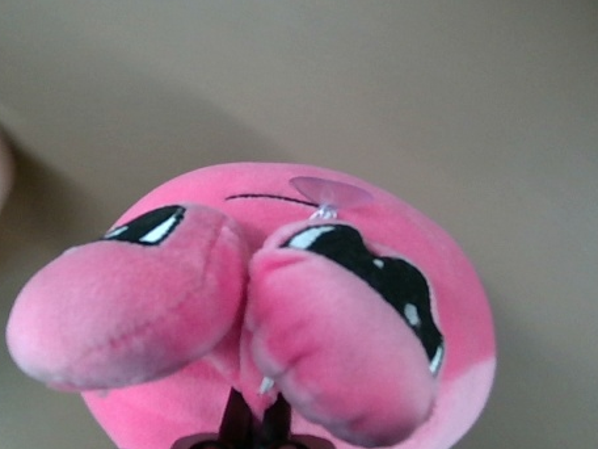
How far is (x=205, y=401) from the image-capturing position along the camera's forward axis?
16.7 centimetres

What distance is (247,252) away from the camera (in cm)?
13.5

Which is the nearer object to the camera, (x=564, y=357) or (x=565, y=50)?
(x=565, y=50)

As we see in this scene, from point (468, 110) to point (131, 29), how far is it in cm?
25.3

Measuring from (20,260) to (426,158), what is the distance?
1.110 feet

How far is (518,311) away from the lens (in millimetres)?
392

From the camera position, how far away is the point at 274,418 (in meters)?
0.14

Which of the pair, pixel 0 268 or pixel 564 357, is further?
pixel 0 268

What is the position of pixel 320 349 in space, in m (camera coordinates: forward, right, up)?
(0.115, 0.005, -0.028)

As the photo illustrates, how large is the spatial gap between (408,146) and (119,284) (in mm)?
295

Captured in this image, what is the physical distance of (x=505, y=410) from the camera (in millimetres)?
409

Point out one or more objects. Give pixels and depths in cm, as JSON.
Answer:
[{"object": "toy", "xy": [295, 309], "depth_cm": 12.0}]

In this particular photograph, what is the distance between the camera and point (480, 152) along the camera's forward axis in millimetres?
370

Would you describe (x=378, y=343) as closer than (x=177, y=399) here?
Yes

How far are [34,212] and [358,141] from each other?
0.870 ft

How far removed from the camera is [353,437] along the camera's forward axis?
0.11 metres

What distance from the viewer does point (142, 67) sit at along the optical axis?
0.38m

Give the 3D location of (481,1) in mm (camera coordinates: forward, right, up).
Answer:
(349, 126, 153)
